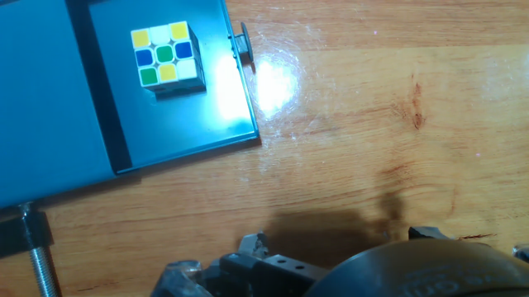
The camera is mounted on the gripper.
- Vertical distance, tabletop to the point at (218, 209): 0.000 meters
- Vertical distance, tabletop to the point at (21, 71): 0.076 meters
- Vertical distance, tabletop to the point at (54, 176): 0.074 meters
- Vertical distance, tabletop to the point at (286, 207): 0.000 meters
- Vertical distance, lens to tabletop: 0.426 meters
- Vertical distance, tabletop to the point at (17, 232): 0.028 meters
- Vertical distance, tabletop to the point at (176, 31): 0.059 meters
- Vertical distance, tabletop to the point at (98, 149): 0.074 meters
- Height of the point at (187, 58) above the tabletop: 0.060 meters
